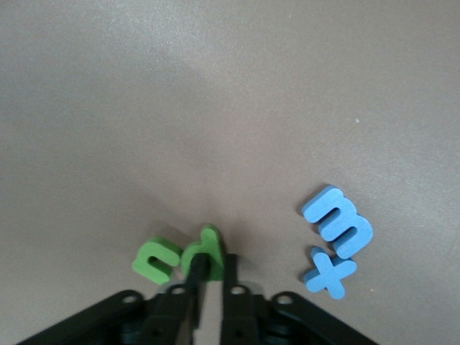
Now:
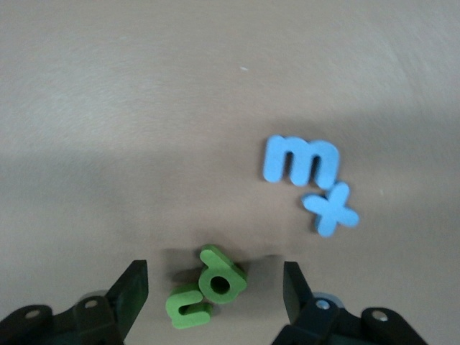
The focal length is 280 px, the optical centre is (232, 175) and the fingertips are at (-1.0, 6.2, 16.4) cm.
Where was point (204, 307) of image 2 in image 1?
[168, 272]
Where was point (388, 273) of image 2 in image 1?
out of view
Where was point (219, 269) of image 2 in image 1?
[210, 253]
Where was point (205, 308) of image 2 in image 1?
[169, 273]
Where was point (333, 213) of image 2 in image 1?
[329, 278]
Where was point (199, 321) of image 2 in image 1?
[155, 278]
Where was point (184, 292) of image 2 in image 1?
[166, 248]
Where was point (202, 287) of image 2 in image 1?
[184, 257]
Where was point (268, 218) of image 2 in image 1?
[276, 242]
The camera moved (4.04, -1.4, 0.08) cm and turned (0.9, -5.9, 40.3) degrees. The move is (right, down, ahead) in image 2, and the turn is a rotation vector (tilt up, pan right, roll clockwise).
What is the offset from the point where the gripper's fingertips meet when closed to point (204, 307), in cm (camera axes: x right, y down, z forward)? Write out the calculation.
Match in image 1: (168, 272)
Lens distortion: small
With the camera's turn undone = (168, 272) rotated by (-0.9, 5.9, -40.3) degrees = (274, 285)
Shift in x = 274 − 204 = 70 px
Pixels from centre = 274 − 232 = 42 px
Depth = (focal length × move right − pixels from centre × move ahead) ÷ shift = (280 × 4.04 − 42 × 0.08) ÷ 70 = (1131.2 − 3.36) ÷ 70 = 1127.84 ÷ 70 = 16.1 cm
Right of the camera = (x − centre x) × depth ÷ focal length = (204 − 232) × 16.1 ÷ 280 = -1.6 cm
Down from the camera = (y − centre y) × depth ÷ focal length = (307 − 175) × 16.1 ÷ 280 = 7.6 cm
From the fingertips = (right, down, depth) − fingertips = (-1.6, 7.6, 16.1) − (-1.0, 6.2, 16.4) = (-0.6, 1.4, -0.3) cm
Would the fingertips close on that exact spot? maybe
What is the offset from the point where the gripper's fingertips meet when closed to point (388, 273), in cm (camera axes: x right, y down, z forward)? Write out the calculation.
Match in image 1: out of view, so can't triangulate
Estimated depth ≈ 15.6 cm
Right of the camera = (x − centre x) × depth ÷ focal length = (388 − 232) × 15.6 ÷ 280 = 8.7 cm
Down from the camera = (y − centre y) × depth ÷ focal length = (273 − 175) × 15.6 ÷ 280 = 5.5 cm
From the fingertips = (right, down, depth) − fingertips = (8.7, 5.5, 15.6) − (-1.0, 6.2, 16.4) = (9.7, -0.7, -0.8) cm
Would the fingertips close on that exact spot? no
